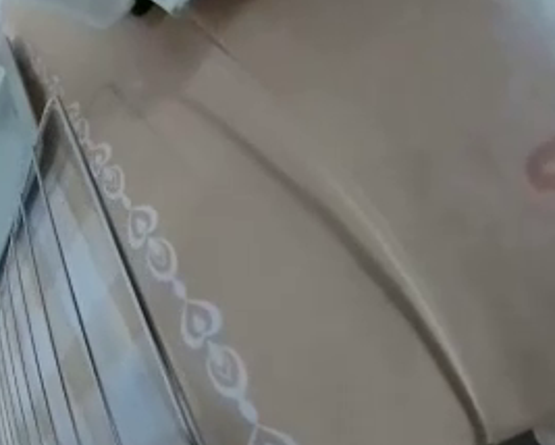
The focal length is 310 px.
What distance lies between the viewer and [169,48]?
13.7 cm

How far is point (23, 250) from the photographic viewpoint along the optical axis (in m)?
0.18

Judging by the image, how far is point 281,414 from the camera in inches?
3.44

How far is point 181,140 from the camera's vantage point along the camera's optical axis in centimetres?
12.4

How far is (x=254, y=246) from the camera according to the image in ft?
0.34

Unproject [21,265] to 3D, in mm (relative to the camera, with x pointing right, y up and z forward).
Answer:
(-182, -19, 181)

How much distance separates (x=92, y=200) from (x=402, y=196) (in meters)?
0.14

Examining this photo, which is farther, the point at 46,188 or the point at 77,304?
the point at 46,188

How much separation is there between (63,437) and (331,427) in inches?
6.78

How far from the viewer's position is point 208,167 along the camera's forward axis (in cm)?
11.7

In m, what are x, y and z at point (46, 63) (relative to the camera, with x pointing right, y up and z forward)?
(-0.157, 0.137, 0.204)

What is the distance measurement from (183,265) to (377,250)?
2.57 inches

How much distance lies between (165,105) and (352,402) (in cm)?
12.8

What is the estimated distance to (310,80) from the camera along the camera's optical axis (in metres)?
0.10

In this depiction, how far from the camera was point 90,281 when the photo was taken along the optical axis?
138 millimetres

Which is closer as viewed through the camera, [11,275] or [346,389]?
[346,389]

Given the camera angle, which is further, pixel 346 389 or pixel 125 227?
pixel 125 227

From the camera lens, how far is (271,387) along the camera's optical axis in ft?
0.30

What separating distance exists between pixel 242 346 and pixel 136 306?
54 millimetres

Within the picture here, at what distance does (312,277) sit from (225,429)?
5.9 centimetres

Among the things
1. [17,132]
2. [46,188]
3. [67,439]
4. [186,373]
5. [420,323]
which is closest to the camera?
[420,323]

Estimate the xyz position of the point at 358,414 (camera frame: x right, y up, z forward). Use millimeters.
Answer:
(26, -49, 80)

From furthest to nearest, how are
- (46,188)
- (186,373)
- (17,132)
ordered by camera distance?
(17,132), (46,188), (186,373)
